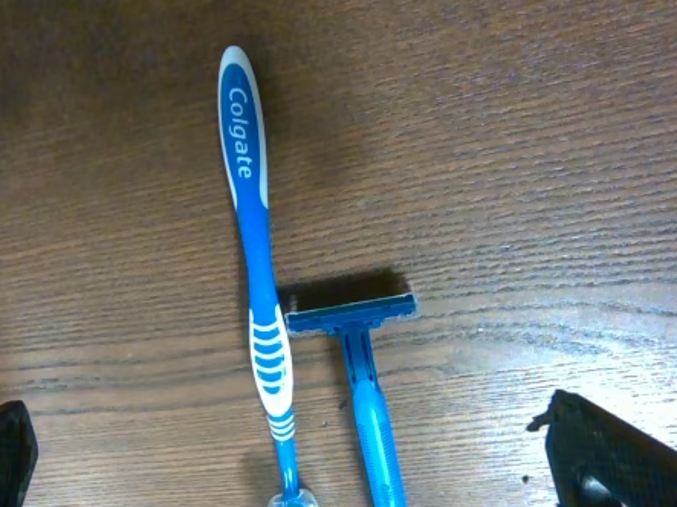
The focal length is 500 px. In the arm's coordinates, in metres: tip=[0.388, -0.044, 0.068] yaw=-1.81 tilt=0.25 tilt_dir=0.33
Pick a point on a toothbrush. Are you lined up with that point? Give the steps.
Toothbrush: at (236, 129)
Spot straight below the gripper: (299, 312)
Offset right in the image ≈ -0.020 m
Offset up in the image ≈ 0.057 m
Image right, in the arm's axes = (cos(yaw), sin(yaw)) = (cos(-1.81), sin(-1.81)) = (-0.237, -0.972)
Image up, in the arm's axes = (-sin(yaw), cos(yaw)) = (0.972, -0.237)
Move = offset right · image right + offset up · image up = -0.020 · (-0.237, -0.972) + 0.057 · (0.972, -0.237) = (0.060, 0.006) m
Goal = tip + move = (0.388, -0.044) + (0.060, 0.006) = (0.448, -0.038) m
Distance to move = √(0.060² + 0.006²) = 0.060 m
Lined up (within 0.02 m)? 0.060 ≥ 0.02, so no
